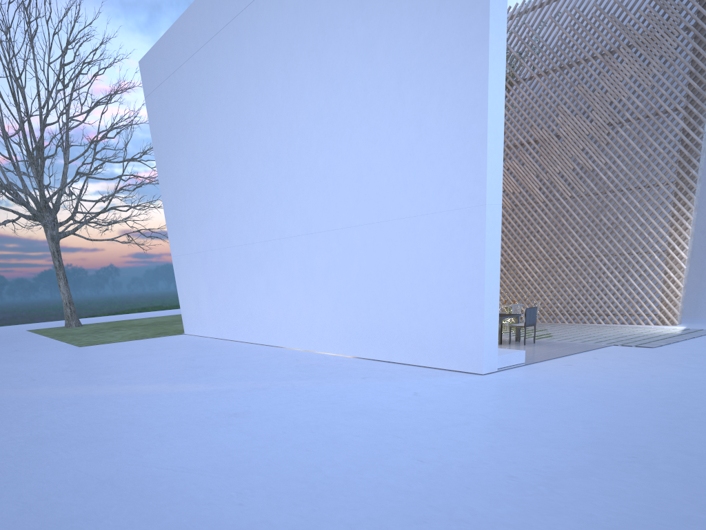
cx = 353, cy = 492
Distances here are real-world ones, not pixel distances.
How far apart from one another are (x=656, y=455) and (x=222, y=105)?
761cm

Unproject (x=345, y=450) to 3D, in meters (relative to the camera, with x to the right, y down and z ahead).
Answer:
(-0.04, -0.25, 3.29)

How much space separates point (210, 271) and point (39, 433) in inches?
235

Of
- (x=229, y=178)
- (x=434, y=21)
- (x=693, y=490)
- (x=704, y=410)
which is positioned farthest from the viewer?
(x=229, y=178)

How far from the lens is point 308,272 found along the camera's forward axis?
6.98 metres

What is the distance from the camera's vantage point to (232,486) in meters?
2.86

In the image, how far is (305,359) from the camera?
269 inches

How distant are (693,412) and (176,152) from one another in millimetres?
8944

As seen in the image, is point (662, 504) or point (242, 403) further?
point (242, 403)

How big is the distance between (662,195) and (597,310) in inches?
61.1

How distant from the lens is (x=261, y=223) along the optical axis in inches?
298

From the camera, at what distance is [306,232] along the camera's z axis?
6.78 m

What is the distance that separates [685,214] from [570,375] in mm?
3924

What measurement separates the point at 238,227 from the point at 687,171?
19.1 ft

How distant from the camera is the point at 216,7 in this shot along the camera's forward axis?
23.2 ft

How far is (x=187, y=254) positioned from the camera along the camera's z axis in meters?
9.85

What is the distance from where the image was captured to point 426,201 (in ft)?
16.9

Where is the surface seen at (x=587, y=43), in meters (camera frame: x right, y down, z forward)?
(2.97, -5.68, 7.18)

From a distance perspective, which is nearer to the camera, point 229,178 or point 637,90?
point 637,90

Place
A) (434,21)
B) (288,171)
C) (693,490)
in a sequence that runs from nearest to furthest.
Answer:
(693,490) → (434,21) → (288,171)

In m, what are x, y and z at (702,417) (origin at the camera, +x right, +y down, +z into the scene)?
(2.13, -0.46, 3.45)

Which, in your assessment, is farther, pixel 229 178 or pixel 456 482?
pixel 229 178

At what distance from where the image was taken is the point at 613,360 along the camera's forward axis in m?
5.39
